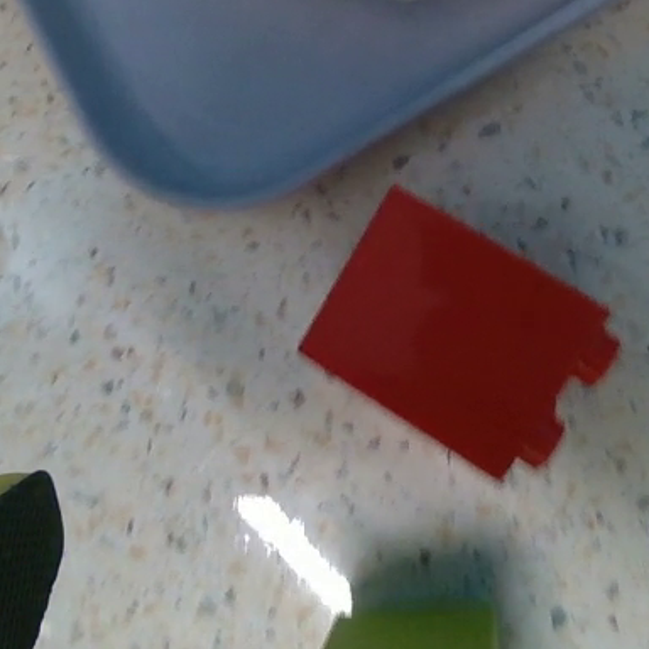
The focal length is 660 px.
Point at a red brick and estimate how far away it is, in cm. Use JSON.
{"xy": [455, 332], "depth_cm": 10.1}
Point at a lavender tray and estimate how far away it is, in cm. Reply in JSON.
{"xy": [227, 119], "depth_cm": 14.0}
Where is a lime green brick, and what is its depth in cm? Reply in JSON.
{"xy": [423, 634], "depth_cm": 12.0}
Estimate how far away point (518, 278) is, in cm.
9.9
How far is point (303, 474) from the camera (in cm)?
14.0
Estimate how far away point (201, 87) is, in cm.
14.1
